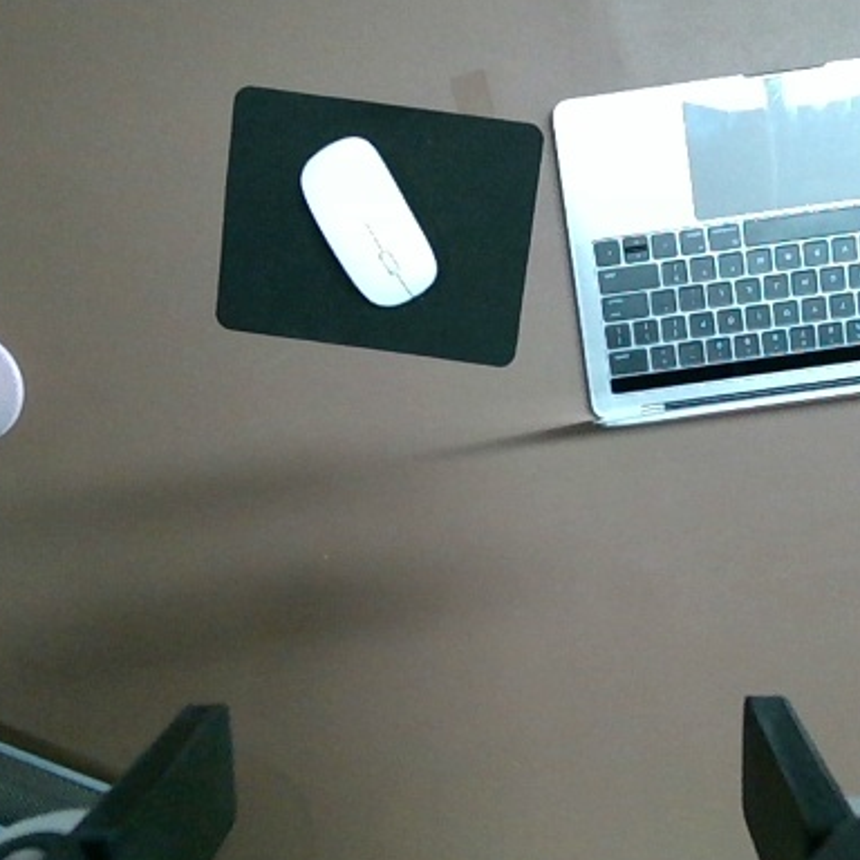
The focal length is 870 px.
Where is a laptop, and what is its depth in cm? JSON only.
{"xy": [800, 236], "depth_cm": 57.0}
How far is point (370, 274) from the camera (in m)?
0.56
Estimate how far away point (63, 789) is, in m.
0.59
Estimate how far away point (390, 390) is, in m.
0.60
